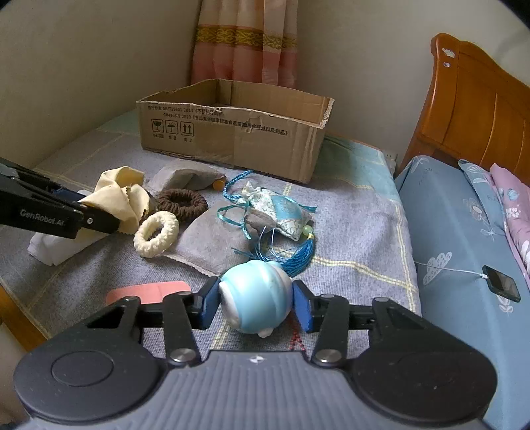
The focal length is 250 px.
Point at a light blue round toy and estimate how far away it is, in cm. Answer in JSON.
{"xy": [255, 294], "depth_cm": 12.1}
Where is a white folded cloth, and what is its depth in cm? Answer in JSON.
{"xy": [50, 251], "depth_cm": 15.4}
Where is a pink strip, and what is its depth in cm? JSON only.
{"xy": [146, 291], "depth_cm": 16.7}
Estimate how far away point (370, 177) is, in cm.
34.8
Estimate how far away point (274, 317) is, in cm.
12.5
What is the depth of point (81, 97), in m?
0.350
